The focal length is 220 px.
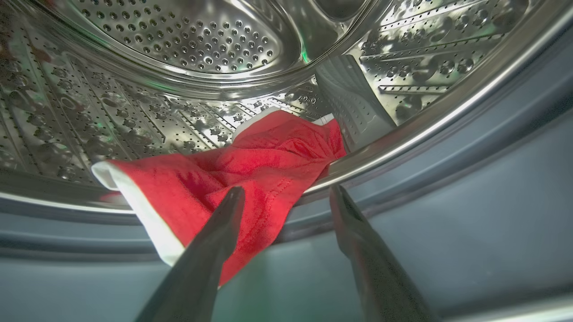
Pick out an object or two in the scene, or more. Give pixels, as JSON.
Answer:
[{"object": "grey rubber ring", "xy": [447, 201]}, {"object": "perforated steel drum", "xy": [179, 44]}]

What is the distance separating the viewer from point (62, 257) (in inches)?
4.75

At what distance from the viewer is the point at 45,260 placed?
117 millimetres
